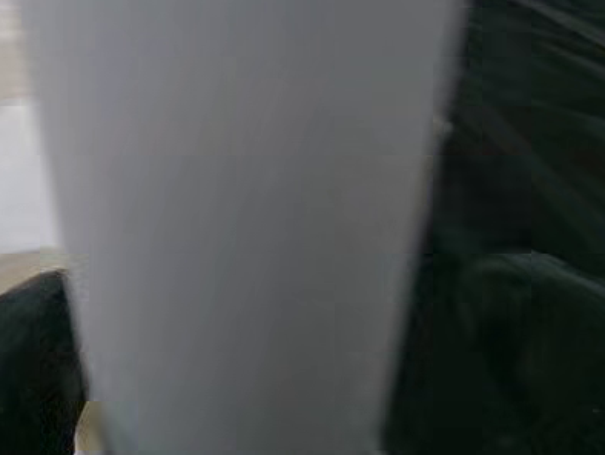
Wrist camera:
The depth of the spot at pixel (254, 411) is six centimetres.
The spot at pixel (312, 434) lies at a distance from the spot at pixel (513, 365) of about three centimetres.
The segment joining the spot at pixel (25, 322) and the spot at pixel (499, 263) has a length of seven centimetres.
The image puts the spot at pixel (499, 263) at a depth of ten centimetres.
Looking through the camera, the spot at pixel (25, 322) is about seven centimetres away.
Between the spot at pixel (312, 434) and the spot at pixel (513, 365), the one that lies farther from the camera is the spot at pixel (513, 365).
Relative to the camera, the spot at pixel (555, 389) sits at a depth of eight centimetres.
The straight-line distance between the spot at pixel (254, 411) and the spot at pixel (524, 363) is four centimetres.
